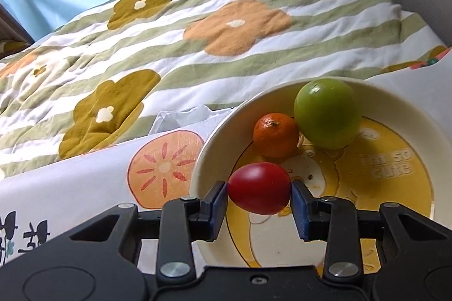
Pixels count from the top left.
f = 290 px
Prompt: Any idea how wide the green apple is? A rough figure will do.
Response: 5 cm

Prompt: I'm trying to figure out if the green apple or the red cherry tomato is closer to the camera. Which?
Response: the red cherry tomato

Prompt: Give an estimate of the distance between the green apple @ (326, 112) and the red cherry tomato @ (259, 188). A rough figure will do.
Response: 9 cm

